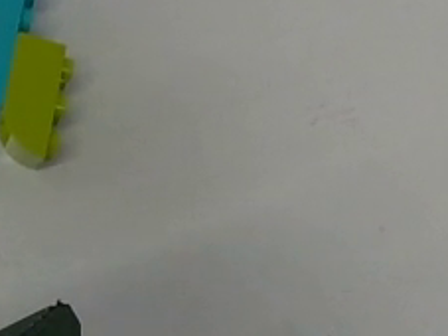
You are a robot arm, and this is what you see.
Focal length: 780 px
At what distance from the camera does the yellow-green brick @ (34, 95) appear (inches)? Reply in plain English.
That's 12.0 inches.
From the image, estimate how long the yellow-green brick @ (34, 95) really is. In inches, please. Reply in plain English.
Estimated 2.0 inches.
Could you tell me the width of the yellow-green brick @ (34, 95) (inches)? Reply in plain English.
0.9 inches wide.
